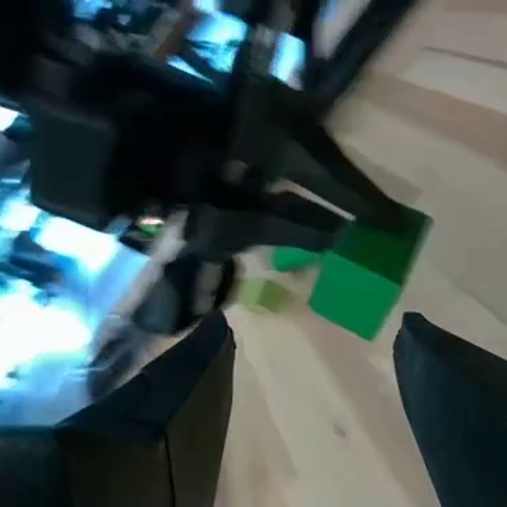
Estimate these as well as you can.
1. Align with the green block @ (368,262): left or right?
Right.
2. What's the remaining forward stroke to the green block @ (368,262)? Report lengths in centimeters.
Approx. 6.1 cm.
